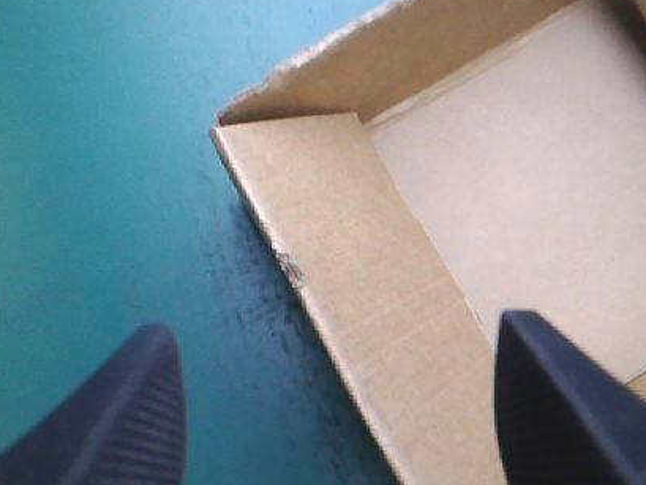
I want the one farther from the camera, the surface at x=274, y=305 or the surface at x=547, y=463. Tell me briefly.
The more distant is the surface at x=274, y=305.
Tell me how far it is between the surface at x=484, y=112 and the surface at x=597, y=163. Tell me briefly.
6.4 cm or so.
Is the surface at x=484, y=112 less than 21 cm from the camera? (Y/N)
N
